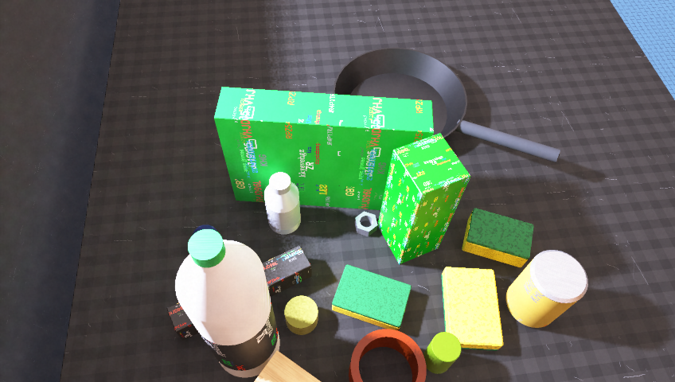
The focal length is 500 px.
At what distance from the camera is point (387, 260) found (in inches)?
30.40

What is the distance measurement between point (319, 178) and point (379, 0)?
55.0cm

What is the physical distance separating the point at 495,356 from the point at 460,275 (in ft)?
0.39

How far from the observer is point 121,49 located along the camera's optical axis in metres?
1.00

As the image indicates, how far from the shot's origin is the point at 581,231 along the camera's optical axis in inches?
31.92

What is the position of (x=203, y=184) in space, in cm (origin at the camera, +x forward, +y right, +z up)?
(83.6, -22.3, 1.1)

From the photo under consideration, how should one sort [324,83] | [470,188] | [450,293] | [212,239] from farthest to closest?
[324,83], [470,188], [450,293], [212,239]

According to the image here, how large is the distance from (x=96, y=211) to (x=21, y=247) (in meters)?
0.12

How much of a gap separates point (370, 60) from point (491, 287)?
1.582ft

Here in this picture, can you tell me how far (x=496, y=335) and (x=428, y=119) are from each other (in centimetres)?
30.8

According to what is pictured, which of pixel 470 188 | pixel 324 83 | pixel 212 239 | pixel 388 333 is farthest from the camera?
pixel 324 83

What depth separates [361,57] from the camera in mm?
951

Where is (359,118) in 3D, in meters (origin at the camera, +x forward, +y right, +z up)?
(0.654, 0.028, 0.094)

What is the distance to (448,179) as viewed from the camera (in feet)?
2.01

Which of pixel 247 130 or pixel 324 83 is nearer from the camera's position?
pixel 247 130

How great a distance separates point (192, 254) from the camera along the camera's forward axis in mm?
429

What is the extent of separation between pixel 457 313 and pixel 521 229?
6.81 inches

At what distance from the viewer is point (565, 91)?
976mm

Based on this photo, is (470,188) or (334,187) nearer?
(334,187)

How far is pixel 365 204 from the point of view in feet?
2.64

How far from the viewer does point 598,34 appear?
1.07 metres

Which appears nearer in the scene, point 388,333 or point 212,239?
point 212,239

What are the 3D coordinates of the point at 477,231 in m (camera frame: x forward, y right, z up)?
(0.762, 0.213, -0.062)
